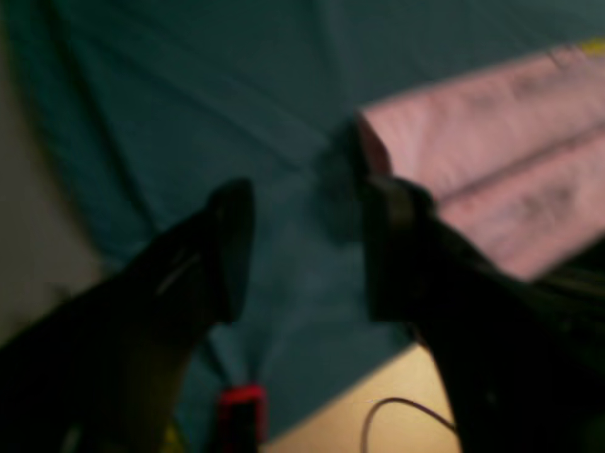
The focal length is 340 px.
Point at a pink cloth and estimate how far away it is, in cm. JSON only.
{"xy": [532, 151], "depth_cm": 30.5}
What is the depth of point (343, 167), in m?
0.25
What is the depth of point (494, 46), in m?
0.29
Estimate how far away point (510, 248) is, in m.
0.32
